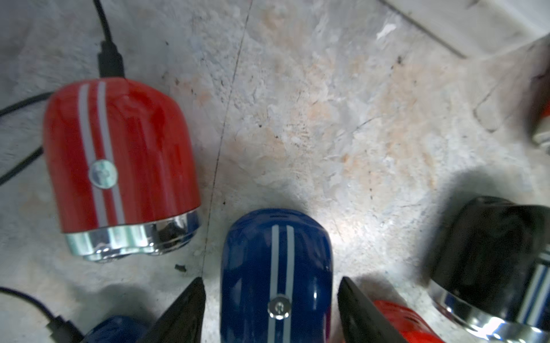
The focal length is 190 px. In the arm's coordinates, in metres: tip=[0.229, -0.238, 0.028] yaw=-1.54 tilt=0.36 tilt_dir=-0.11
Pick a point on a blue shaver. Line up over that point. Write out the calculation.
Blue shaver: pixel (276, 267)
Spot straight below the gripper: (271, 283)
Error right in the image ~ 0.001 m
Error up in the image ~ 0.015 m
Image right, in the arm's axes = (cos(yaw), sin(yaw)) = (cos(-1.54), sin(-1.54)) = (0.031, -1.000)
Image up, in the arm's axes = (-sin(yaw), cos(yaw)) = (1.000, 0.031)
Move = error right * image right + error up * image up = 0.001 * (0.031, -1.000) + 0.015 * (1.000, 0.031) = (0.015, -0.001) m
New position = tip + move = (0.229, -0.238) + (0.015, -0.001) = (0.244, -0.239) m
Length of the move = sqrt(0.015**2 + (-0.001)**2) = 0.015 m
Lined up before the move (within 0.02 m)? 0.015 < 0.02, so yes
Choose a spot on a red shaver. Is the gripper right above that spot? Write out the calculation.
Red shaver: pixel (119, 166)
Spot straight below the gripper: (271, 283)
Error right in the image ~ -0.060 m
Error up in the image ~ 0.055 m
Image right, in the arm's axes = (cos(yaw), sin(yaw)) = (cos(-1.54), sin(-1.54)) = (0.031, -1.000)
Image up, in the arm's axes = (-sin(yaw), cos(yaw)) = (1.000, 0.031)
Move = error right * image right + error up * image up = -0.060 * (0.031, -1.000) + 0.055 * (1.000, 0.031) = (0.053, 0.062) m
New position = tip + move = (0.229, -0.238) + (0.053, 0.062) = (0.282, -0.176) m
Length of the move = sqrt(0.053**2 + 0.062**2) = 0.082 m
Lined up (within 0.02 m)? 0.082 >= 0.02, so no
